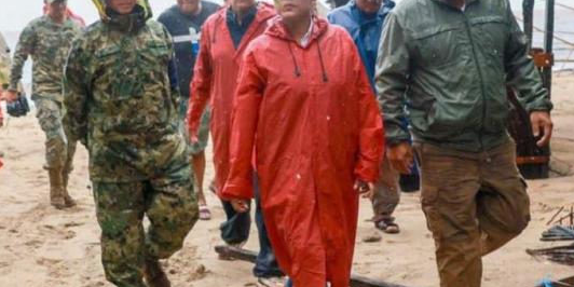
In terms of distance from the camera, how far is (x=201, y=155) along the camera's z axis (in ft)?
21.9

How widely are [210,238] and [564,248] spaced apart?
2442 millimetres

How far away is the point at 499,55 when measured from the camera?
3.93m

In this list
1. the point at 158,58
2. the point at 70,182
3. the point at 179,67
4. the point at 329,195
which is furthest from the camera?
the point at 70,182

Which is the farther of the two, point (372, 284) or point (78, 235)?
point (78, 235)

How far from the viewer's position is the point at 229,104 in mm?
5289

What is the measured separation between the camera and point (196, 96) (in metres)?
5.56

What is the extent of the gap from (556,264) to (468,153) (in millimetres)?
1768

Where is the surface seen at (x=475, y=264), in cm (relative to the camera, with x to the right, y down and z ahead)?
(80, 52, 390)

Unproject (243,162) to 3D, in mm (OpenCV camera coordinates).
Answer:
(-177, 76, 3624)

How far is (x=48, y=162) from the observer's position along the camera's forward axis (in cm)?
768

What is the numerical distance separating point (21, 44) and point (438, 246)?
498 cm

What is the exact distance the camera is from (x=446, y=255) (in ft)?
12.9

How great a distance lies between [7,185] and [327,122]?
21.2 feet

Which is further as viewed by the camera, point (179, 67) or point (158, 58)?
point (179, 67)

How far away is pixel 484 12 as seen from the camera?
12.8ft

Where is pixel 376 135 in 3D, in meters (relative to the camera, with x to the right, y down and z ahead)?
(0.36, -0.03, 3.65)

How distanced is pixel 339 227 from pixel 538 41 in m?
34.4

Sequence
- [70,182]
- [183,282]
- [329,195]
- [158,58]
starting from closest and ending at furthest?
[329,195], [158,58], [183,282], [70,182]

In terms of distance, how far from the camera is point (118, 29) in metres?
4.34

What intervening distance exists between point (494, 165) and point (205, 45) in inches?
84.9

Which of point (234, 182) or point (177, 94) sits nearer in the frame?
point (234, 182)

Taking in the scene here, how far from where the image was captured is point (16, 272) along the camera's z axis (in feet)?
19.0
